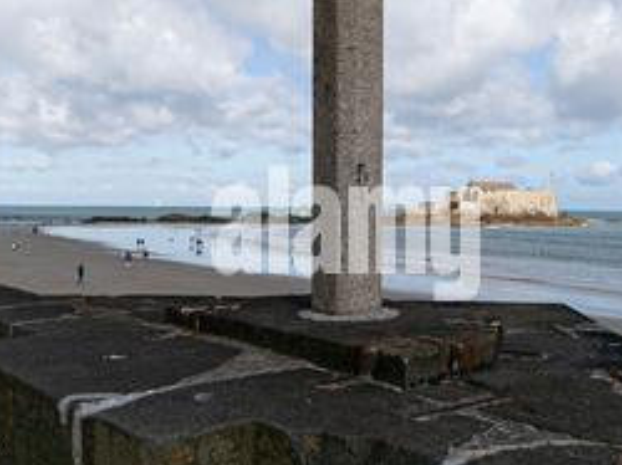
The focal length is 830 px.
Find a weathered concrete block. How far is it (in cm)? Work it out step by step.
Location: (359, 344)
Endpoints: (167, 317), (498, 349)
Size in pixels = sqrt((498 - 167)^2 + (349 - 317)^2) = 333 px
Actual size ≈ 107.5 cm
Depth = focal length * actual size / size in pixels = 830 * 107.5 / 333 = 267.9 cm
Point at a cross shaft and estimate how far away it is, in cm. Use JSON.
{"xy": [349, 6], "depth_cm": 314.6}
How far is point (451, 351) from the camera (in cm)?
255.6
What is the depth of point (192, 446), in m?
1.91
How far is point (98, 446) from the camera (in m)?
2.02
